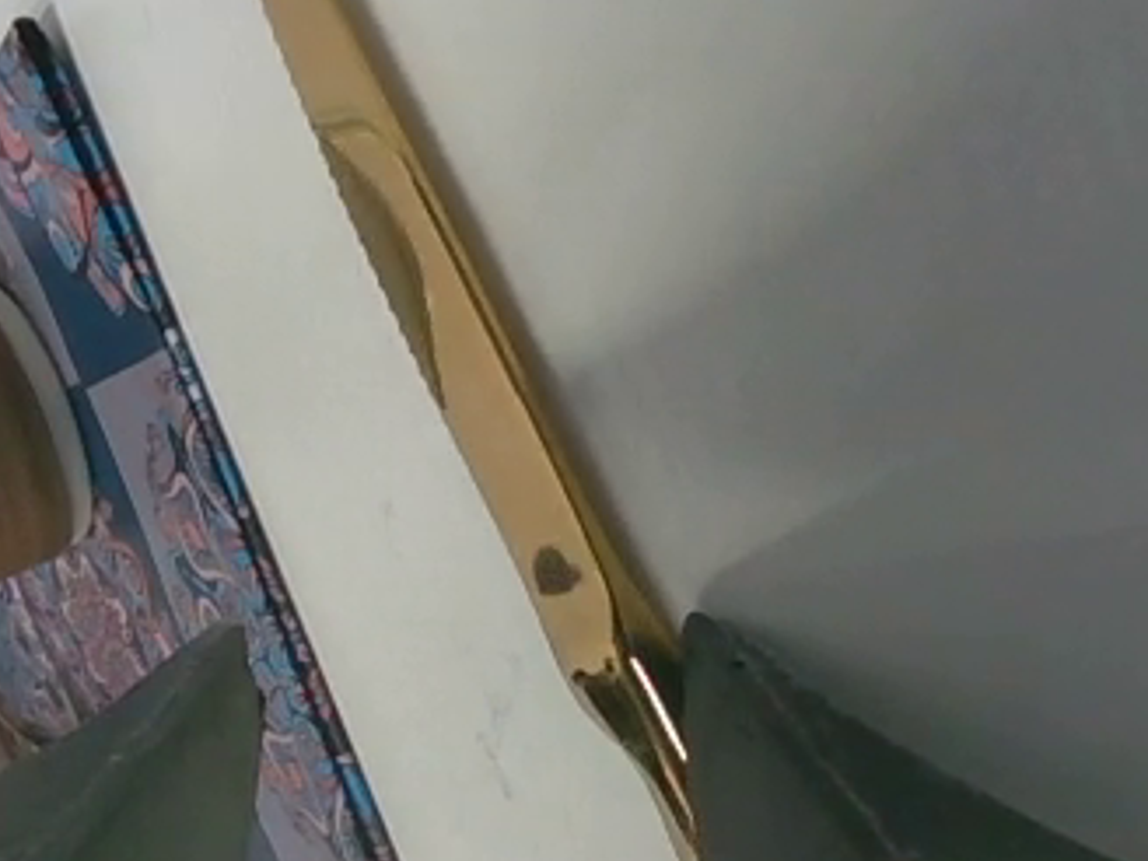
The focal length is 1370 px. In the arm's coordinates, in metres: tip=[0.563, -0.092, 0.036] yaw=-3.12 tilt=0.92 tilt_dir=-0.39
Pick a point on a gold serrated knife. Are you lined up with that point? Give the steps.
Gold serrated knife: at (610, 638)
Spot straight below the gripper: (594, 580)
Error right in the picture ≈ 0.004 m
Error up in the picture ≈ -0.007 m
Picture right, in the arm's axes = (cos(yaw), sin(yaw)) = (cos(-3.12), sin(-3.12)) = (-1.000, -0.022)
Picture up, in the arm's axes = (-sin(yaw), cos(yaw)) = (0.022, -1.000)
Move = error right * picture right + error up * picture up = 0.004 * (-1.000, -0.022) + (-0.007) * (0.022, -1.000) = (-0.004, 0.007) m
Target = tip + move = (0.563, -0.092) + (-0.004, 0.007) = (0.559, -0.085) m
Distance to move = sqrt((-0.004)^2 + 0.007^2) = 0.008 m
Lined up (within 0.02 m)? 0.008 < 0.02, so yes
